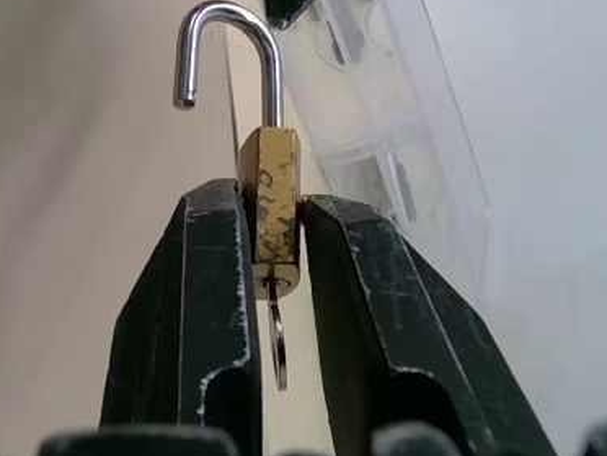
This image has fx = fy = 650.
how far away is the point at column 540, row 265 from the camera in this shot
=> About 0.675 metres.
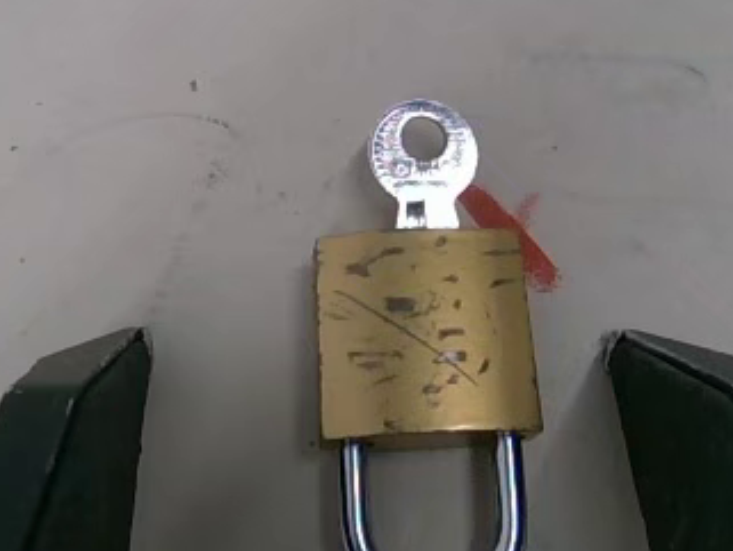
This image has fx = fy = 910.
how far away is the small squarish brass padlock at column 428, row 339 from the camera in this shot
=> About 0.093 metres.
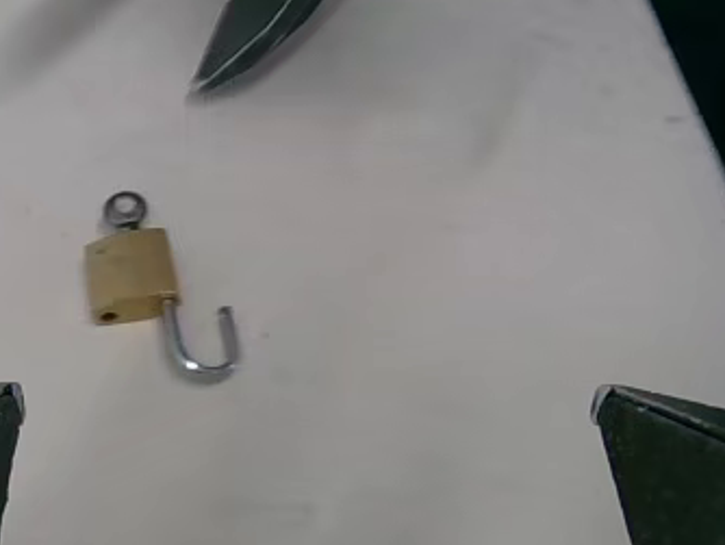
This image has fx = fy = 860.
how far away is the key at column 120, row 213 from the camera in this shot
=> About 0.240 metres.
